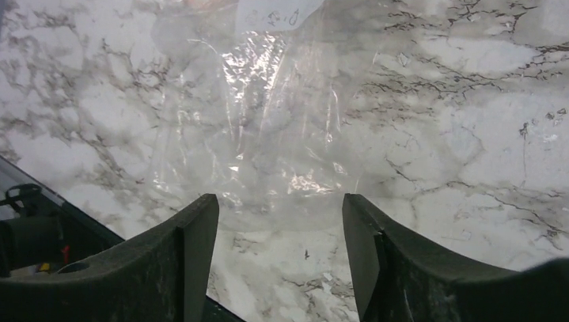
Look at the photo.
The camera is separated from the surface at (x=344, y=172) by 28.8 centimetres.
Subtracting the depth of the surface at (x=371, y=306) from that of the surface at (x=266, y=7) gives 22.0 centimetres.
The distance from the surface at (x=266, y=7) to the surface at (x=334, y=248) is 22.7 centimetres.
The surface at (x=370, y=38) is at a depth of 27.6 centimetres.
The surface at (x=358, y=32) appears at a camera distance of 28.0 centimetres.
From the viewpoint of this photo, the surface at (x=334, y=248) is 29.4 centimetres away.
